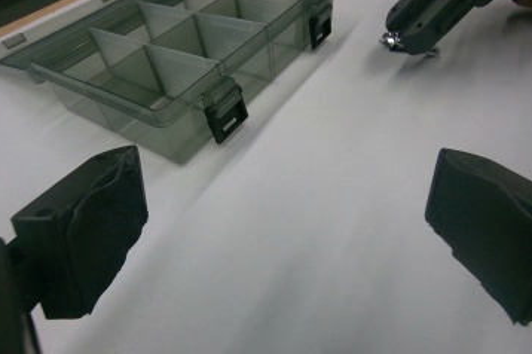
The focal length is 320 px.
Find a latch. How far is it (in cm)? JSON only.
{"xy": [225, 104], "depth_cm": 18.1}
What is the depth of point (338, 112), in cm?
20.5
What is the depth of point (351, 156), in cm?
17.9
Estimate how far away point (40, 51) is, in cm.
21.3
